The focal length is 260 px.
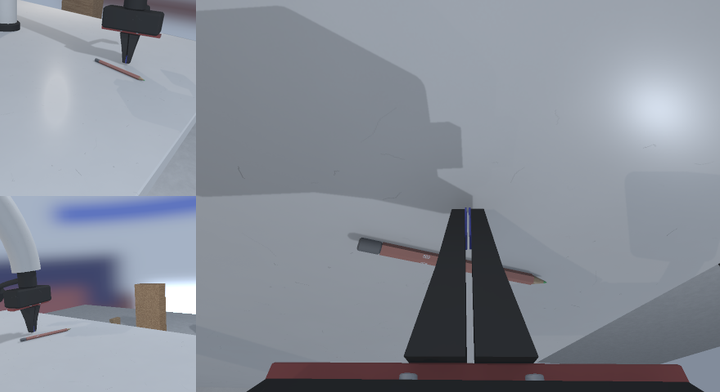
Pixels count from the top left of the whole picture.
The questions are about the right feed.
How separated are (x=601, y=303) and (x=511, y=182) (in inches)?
7.08

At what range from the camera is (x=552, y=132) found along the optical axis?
103 millimetres

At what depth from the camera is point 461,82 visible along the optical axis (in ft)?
0.29

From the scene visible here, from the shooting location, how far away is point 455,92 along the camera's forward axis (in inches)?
3.59

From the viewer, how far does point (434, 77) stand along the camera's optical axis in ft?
0.29

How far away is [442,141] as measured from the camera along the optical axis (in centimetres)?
10.6

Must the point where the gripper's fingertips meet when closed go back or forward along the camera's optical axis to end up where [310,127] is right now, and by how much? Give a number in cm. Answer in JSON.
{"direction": "back", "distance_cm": 3.2}

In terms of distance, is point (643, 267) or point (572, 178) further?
point (643, 267)

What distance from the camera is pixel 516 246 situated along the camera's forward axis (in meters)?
0.16

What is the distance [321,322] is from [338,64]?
10.45 inches

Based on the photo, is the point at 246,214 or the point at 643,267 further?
the point at 643,267

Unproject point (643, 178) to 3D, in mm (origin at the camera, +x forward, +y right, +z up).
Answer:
(121, 88, 9)

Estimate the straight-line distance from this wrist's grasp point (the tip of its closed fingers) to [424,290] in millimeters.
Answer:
105

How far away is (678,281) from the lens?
20.0 cm

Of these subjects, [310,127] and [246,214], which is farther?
[246,214]

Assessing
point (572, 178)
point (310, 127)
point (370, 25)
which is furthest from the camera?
point (572, 178)

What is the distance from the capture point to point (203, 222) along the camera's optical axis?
14.3cm

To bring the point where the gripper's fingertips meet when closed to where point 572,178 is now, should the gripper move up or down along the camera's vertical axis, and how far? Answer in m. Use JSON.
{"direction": "up", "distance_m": 0.018}

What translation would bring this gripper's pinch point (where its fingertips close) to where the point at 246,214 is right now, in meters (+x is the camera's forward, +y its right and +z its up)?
(0.006, -0.120, 0.000)

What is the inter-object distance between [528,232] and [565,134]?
0.222 ft

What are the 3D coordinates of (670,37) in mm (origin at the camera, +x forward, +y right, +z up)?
(79, 66, 49)

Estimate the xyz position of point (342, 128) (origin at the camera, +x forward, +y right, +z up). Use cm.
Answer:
(10.1, -4.6, 2.7)

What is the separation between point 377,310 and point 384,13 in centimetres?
23.3

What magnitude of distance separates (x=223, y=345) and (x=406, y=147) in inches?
15.38

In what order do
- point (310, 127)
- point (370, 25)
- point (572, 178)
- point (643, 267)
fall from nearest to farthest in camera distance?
point (370, 25)
point (310, 127)
point (572, 178)
point (643, 267)

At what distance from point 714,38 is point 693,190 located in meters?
0.08

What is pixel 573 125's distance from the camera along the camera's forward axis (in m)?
0.10
